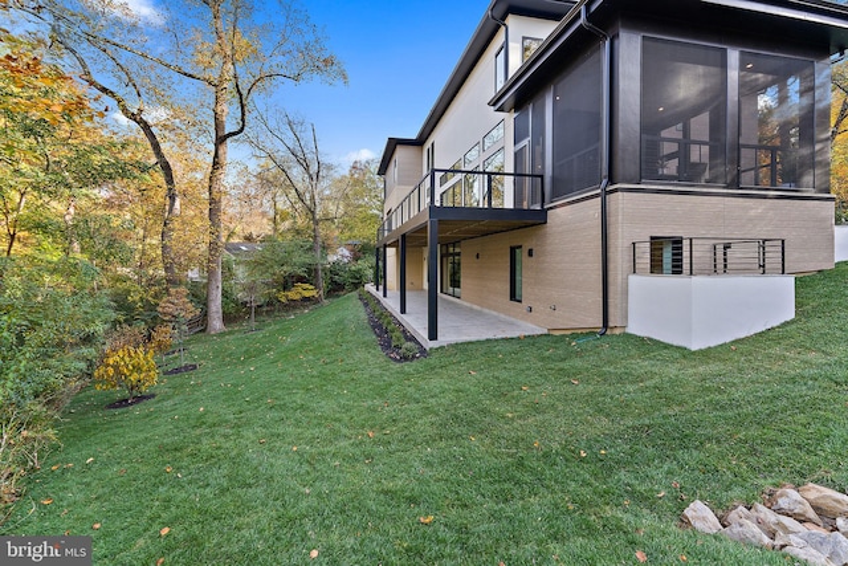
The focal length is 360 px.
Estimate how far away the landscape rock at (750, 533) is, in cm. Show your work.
Edge pixels: (722, 529), (773, 545)
True size ≈ 33.2 cm
Size in the image = √((773 − 722)² + (545 − 529)²) = 53 px
Depth = focal length × true size / size in the image = 360 × 33.2 / 53 = 225.5 cm
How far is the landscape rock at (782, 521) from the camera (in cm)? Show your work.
Edge pixels: (753, 504), (808, 529)
True size ≈ 38.5 cm
Size in the image = √((808 − 753)² + (529 − 504)²) = 60 px
Depth = focal length × true size / size in the image = 360 × 38.5 / 60 = 231.0 cm
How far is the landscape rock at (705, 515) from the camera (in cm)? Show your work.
Edge pixels: (689, 504), (717, 533)
True size ≈ 27.5 cm
Size in the image = √((717 − 689)² + (533 − 504)²) = 40 px
Depth = focal length × true size / size in the image = 360 × 27.5 / 40 = 247.5 cm
